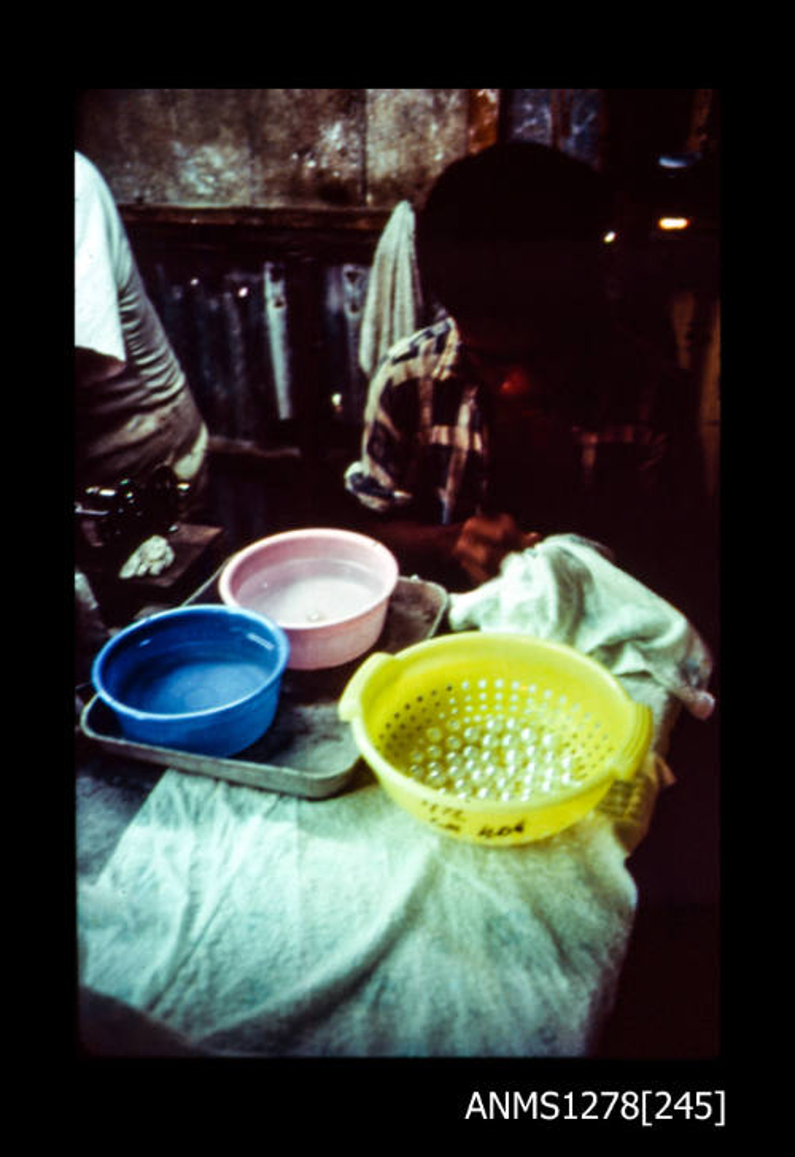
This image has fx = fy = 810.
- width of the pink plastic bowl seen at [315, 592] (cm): 18.1
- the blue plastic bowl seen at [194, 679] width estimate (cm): 17.4
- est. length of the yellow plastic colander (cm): 26.9
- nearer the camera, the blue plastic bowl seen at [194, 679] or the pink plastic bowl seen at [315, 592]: blue plastic bowl
